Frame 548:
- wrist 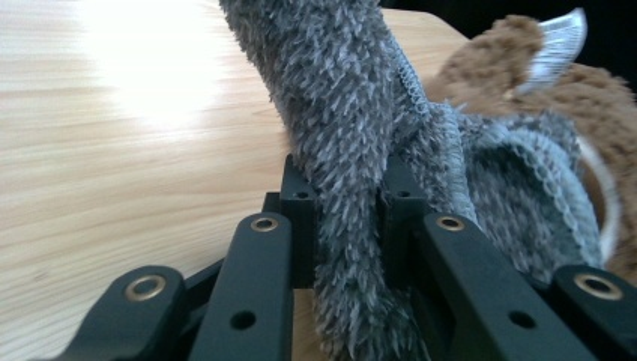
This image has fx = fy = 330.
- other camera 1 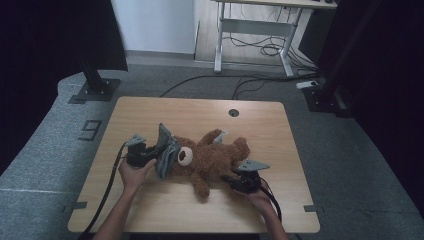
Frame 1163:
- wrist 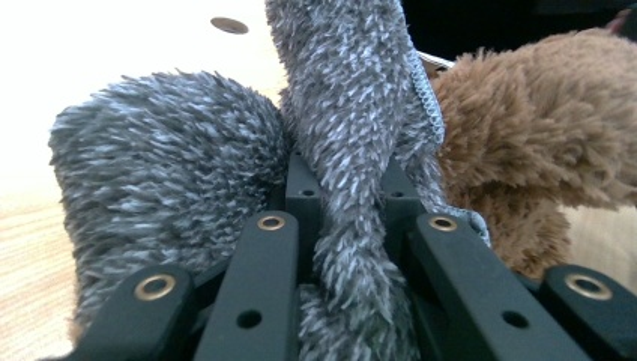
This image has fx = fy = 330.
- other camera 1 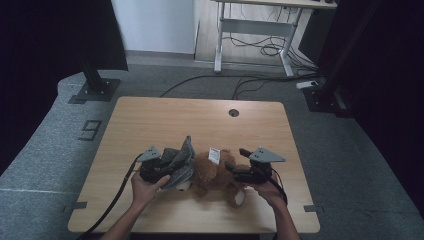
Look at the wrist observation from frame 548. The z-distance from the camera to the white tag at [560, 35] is 8 inches.
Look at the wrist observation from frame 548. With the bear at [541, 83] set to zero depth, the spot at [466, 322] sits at -6 inches.
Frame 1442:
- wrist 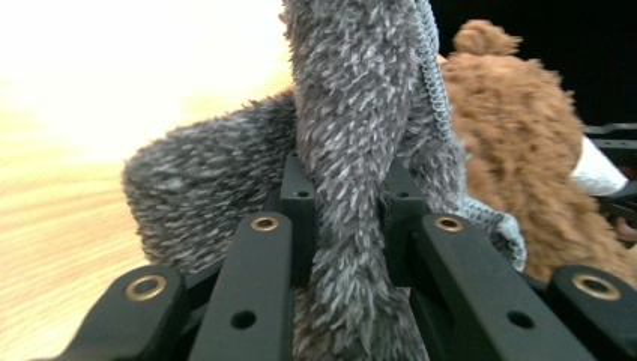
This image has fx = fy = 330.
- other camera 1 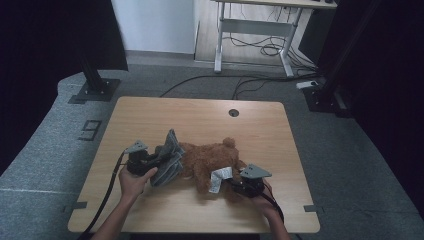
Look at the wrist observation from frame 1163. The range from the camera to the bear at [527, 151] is 6 inches.
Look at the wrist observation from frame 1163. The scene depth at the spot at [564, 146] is 5 inches.
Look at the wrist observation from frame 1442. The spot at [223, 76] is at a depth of 12 inches.
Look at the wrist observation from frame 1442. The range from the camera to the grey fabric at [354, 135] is 4 inches.
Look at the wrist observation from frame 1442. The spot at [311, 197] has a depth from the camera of 3 inches.
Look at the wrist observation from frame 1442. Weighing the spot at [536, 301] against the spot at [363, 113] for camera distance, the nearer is the spot at [536, 301].
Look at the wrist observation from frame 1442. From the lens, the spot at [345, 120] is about 4 inches away.
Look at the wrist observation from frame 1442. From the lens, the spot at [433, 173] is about 4 inches away.
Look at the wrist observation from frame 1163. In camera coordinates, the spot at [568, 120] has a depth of 5 inches.
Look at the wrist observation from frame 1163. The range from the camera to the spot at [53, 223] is 7 inches.
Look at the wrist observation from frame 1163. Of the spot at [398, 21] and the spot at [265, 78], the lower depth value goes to the spot at [398, 21].
